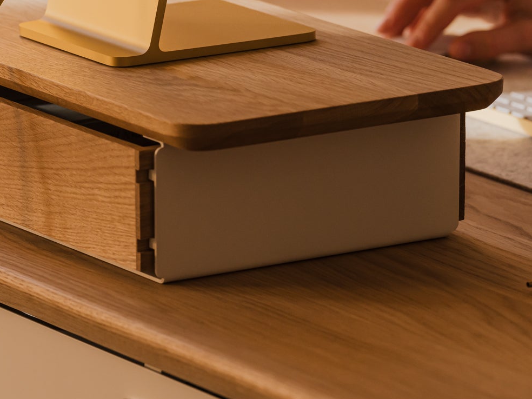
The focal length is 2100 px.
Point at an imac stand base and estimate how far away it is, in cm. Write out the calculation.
Pixel: (178, 34)
Opposite edges: (24, 36), (312, 28)
Size in pixels = sqrt((312 - 24)**2 + (36 - 28)**2) = 288 px
Real size ~ 18.5 cm
Depth = focal length * real size / size in pixels = 2100 * 18.5 / 288 = 134.9 cm
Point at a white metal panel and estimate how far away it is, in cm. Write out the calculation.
Pixel: (306, 197)
Opposite edges: (157, 222), (458, 170)
Size in pixels = sqrt((458 - 157)**2 + (222 - 170)**2) = 305 px
Real size ~ 18.1 cm
Depth = focal length * real size / size in pixels = 2100 * 18.1 / 305 = 124.6 cm
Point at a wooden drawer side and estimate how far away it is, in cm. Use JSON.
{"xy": [13, 161], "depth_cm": 129.5}
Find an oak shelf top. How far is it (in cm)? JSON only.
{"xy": [184, 87], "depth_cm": 124.5}
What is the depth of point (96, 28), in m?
1.334
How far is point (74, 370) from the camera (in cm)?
125.2
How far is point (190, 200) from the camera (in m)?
1.210
